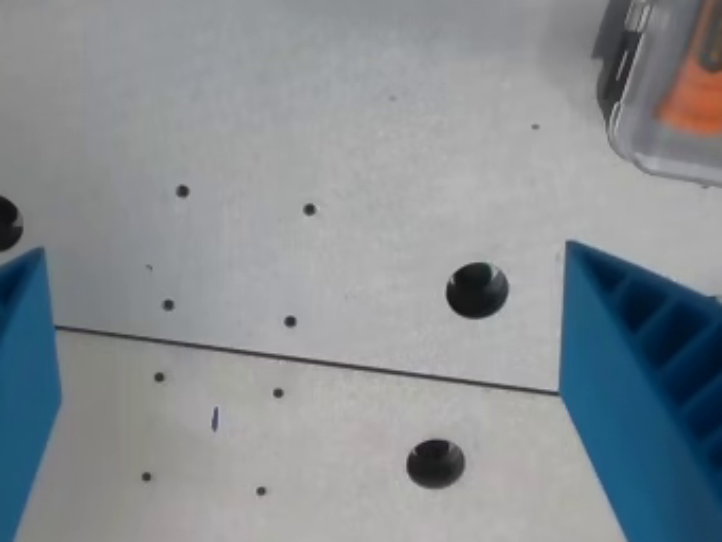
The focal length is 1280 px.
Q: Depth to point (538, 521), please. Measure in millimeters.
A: Close to 420 mm.
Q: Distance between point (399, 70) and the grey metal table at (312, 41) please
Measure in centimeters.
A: I get 2.5 cm.
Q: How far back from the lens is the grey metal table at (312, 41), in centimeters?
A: It's 34.5 cm away.
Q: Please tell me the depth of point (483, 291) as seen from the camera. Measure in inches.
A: Point (483, 291) sits about 15.1 in away.
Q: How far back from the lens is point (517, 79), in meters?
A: Maybe 0.353 m.
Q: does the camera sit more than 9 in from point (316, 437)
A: yes
